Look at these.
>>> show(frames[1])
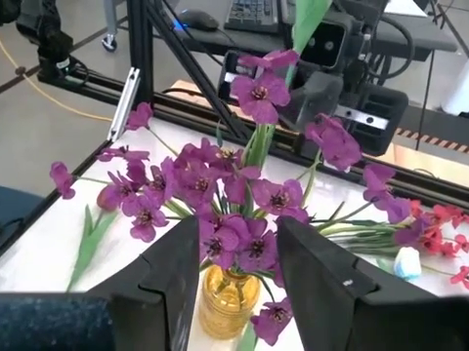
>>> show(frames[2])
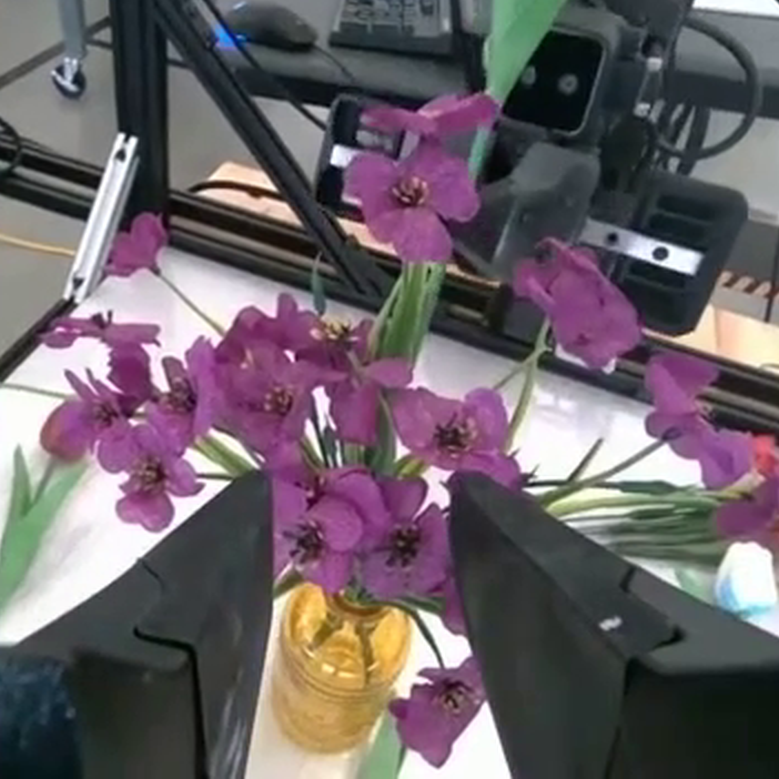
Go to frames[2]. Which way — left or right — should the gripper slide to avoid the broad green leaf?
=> Right.
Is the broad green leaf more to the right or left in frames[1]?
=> Left.
